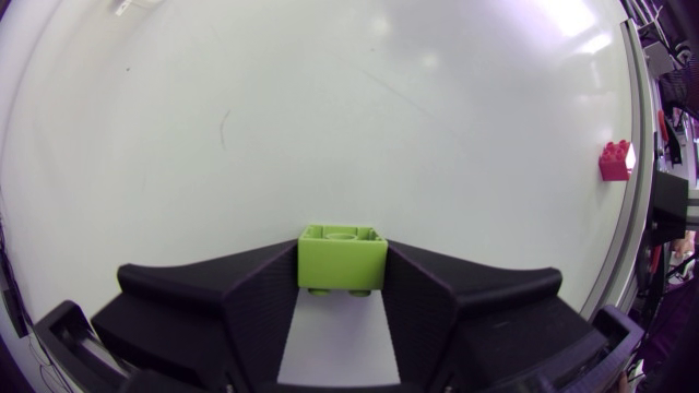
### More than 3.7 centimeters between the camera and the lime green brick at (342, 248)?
yes

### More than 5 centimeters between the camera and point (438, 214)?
yes

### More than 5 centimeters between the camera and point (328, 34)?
yes

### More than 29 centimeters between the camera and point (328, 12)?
no

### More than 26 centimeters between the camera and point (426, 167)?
no

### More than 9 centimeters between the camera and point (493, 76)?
yes

